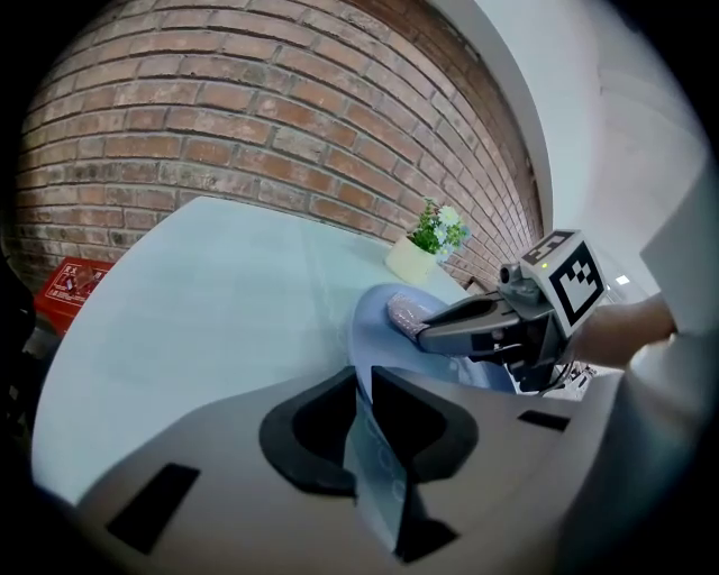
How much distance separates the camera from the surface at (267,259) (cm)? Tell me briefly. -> Looks like 20.6 centimetres.
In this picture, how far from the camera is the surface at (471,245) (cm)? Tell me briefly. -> Its depth is about 75.3 centimetres.
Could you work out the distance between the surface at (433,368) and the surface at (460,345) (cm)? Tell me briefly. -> Estimated: 4.2 centimetres.
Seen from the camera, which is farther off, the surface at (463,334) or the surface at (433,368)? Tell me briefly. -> Looks like the surface at (433,368).
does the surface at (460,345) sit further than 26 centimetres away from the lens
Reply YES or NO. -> NO
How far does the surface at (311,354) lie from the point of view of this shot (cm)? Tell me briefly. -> That's 13.6 centimetres.
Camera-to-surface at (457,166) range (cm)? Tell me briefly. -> The surface at (457,166) sits about 44.5 centimetres away.
